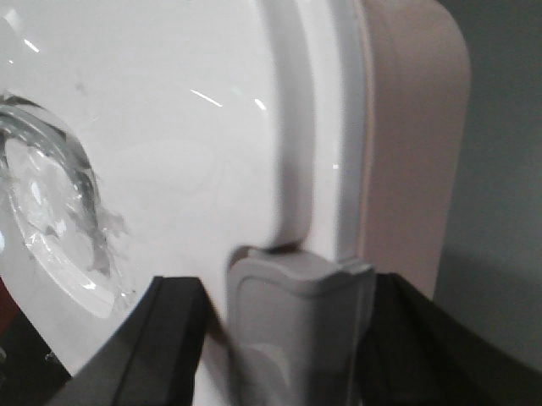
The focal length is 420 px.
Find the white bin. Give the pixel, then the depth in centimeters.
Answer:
(169, 152), 11.0 centimeters

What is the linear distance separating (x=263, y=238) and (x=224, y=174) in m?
0.018

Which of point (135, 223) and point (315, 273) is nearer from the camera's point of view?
point (315, 273)

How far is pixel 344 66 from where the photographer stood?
0.081 meters

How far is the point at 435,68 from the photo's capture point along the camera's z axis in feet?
0.308

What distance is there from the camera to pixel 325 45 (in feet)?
0.266

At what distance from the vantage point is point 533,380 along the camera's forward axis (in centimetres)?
6.7

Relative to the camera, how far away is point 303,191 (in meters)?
0.089

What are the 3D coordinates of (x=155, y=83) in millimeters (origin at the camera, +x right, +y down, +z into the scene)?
(-28, -26, 103)

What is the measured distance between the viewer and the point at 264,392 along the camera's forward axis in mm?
101

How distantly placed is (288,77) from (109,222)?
0.302ft

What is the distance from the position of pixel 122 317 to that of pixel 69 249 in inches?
1.45

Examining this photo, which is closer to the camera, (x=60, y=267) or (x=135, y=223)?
(x=135, y=223)

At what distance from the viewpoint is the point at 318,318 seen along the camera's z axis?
0.084m

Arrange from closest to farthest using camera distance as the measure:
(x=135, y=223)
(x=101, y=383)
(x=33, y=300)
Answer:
(x=101, y=383) → (x=135, y=223) → (x=33, y=300)

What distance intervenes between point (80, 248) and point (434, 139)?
0.138 metres

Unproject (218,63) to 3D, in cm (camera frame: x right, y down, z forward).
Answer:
(-1.0, -2.7, 8.8)

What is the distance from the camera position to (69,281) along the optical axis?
214 mm

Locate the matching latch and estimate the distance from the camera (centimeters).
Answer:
(296,330), 8.6 centimeters
